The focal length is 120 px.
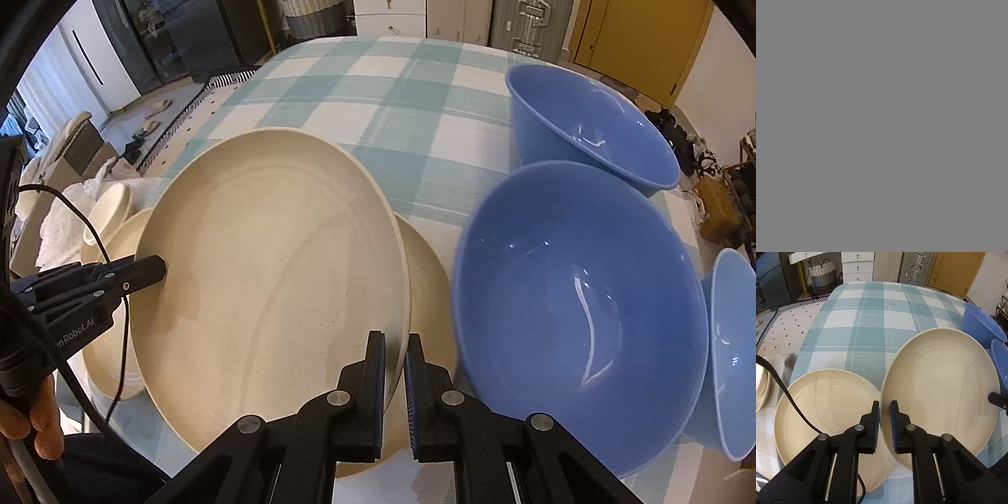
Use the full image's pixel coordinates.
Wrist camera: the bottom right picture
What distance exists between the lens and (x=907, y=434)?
73 mm

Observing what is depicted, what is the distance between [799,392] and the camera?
0.624ft

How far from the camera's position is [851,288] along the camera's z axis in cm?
41.2

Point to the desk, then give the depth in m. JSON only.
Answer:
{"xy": [869, 316], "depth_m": 0.322}

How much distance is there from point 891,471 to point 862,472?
4.8 cm

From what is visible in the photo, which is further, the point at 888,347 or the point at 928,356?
the point at 888,347

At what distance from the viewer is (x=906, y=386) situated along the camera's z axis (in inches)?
5.94

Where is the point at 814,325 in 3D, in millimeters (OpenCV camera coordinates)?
(-207, -159, 296)

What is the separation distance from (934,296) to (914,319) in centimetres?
29.9

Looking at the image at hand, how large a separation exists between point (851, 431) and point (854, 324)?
0.983 feet

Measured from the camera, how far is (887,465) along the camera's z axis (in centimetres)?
15.9

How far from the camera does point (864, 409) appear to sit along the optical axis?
0.660 feet

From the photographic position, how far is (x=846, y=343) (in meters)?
0.270

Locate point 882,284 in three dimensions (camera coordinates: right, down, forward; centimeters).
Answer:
(0.0, -45.6, 44.8)

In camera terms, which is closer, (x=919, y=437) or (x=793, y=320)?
(x=919, y=437)

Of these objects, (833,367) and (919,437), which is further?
(833,367)

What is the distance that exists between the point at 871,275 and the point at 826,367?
1.614 m

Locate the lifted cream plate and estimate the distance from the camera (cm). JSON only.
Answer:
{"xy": [943, 391], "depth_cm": 16.6}

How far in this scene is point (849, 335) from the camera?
283mm
